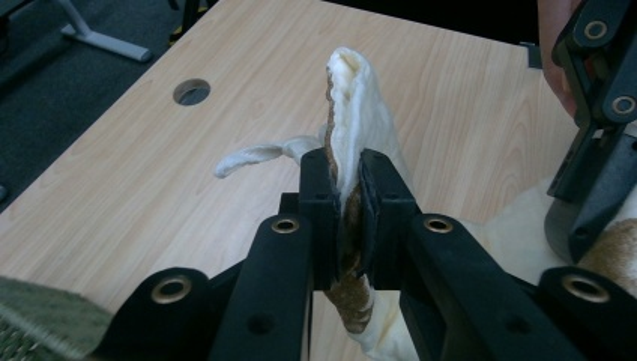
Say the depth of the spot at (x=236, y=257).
31.3 centimetres.
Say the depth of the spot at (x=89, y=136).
39.9 centimetres.
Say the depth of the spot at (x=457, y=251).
6.6 centimetres.
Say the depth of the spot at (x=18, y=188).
113.0 centimetres.
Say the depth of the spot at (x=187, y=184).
35.6 centimetres.
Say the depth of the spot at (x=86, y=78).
140.5 centimetres.
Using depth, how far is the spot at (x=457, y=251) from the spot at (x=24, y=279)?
40.4 centimetres.
